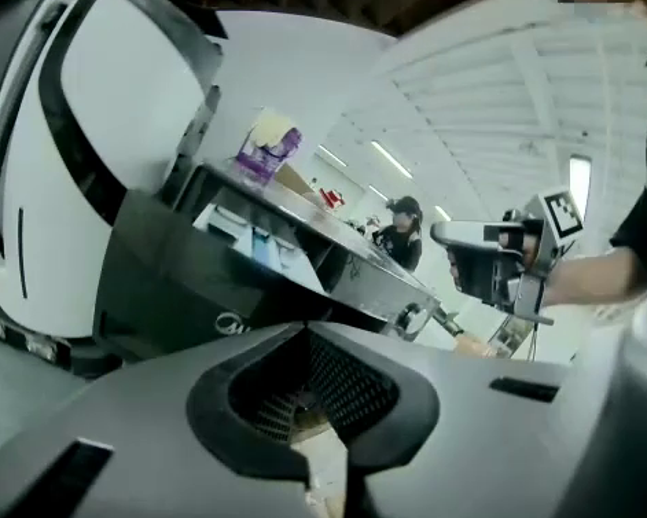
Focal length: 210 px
* **camera distance difference the spot at pixel (286, 39) vs the spot at pixel (131, 129):** 0.74 m
* **the spot at pixel (405, 132)/the spot at pixel (471, 149) farther from lens:** the spot at pixel (405, 132)
* **sensor-to-spot at pixel (390, 106) distance:** 2.42 m
* **measured depth of the spot at pixel (474, 198):** 3.56 m
* **the spot at pixel (415, 43) depth value:** 1.05 m
* **Euclidean distance the spot at pixel (471, 149) to the spot at pixel (405, 132):** 1.09 m
